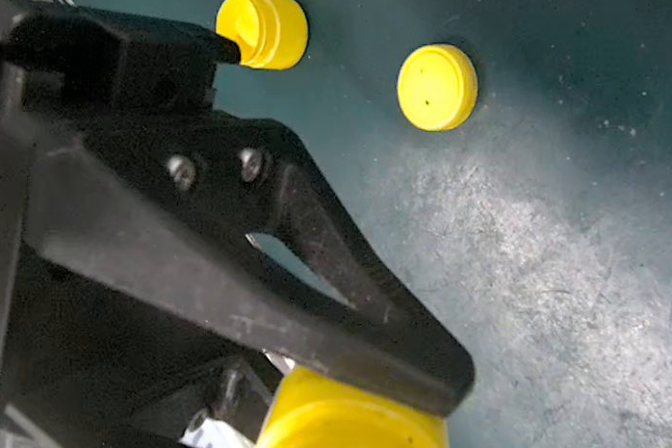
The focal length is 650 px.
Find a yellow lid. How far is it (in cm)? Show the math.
Position in the image: (439, 72)
Opposite edges: (398, 87), (477, 87)
Span in the image = 477 − 398 = 79 px
True span ≈ 3.3 cm
Distance from the camera = focal length × true span / span in the image = 650 × 3.3 / 79 = 27.2 cm
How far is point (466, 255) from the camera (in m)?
0.284
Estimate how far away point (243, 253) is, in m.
0.105
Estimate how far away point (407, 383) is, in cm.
10.3
